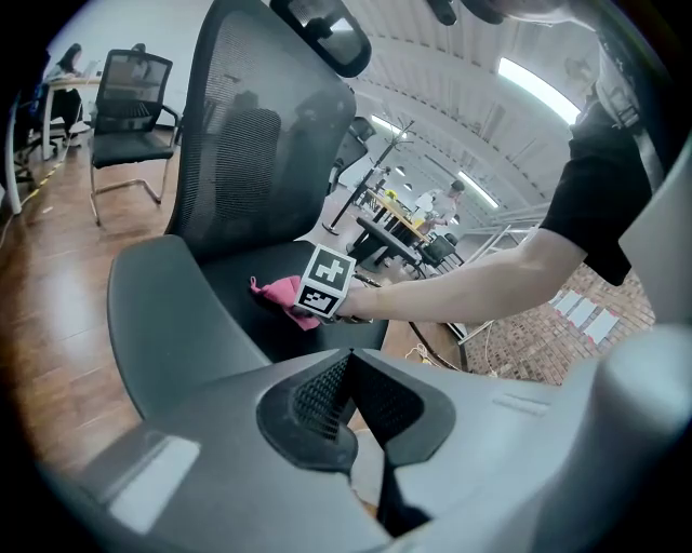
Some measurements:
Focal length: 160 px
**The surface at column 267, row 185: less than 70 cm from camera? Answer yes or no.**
yes

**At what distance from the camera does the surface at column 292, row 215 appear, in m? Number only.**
0.423

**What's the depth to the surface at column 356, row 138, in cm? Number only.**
112.2

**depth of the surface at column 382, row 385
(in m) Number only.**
0.076

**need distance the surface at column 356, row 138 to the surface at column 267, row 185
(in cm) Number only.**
126.4

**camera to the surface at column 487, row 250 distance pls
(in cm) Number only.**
228.3

